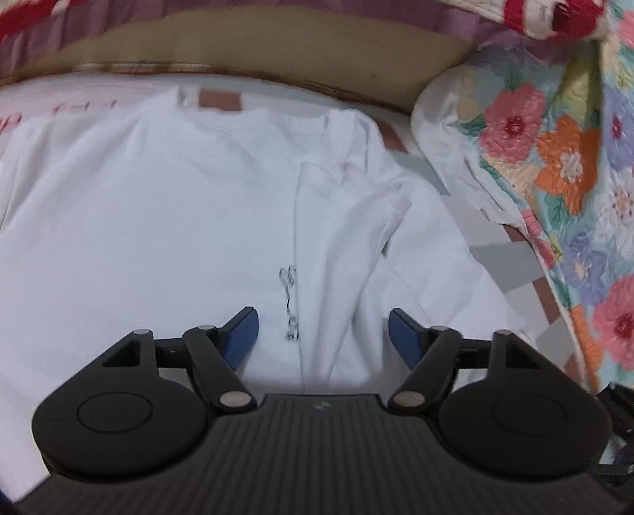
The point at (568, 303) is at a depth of 12.8 in.
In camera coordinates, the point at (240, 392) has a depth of 2.5 in.
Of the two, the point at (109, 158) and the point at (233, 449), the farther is the point at (109, 158).
